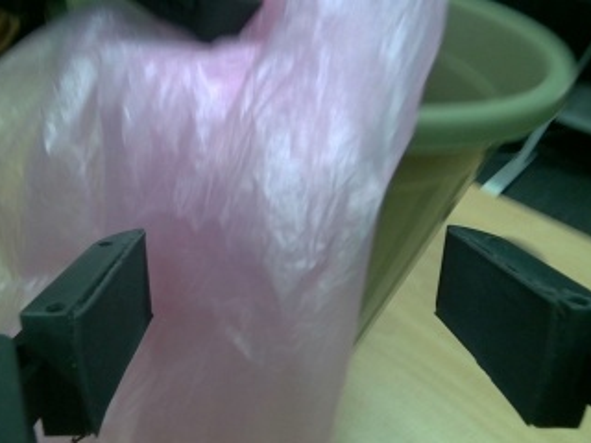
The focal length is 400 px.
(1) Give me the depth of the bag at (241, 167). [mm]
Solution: 112 millimetres
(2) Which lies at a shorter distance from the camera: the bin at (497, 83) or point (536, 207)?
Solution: The bin at (497, 83)
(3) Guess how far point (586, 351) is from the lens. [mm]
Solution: 65 millimetres
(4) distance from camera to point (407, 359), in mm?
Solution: 283 millimetres
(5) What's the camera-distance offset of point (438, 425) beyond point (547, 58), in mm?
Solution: 81 millimetres
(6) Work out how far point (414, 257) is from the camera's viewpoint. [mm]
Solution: 196 millimetres
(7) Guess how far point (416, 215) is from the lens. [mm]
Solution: 156 millimetres
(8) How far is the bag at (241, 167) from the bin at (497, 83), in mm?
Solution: 157 millimetres
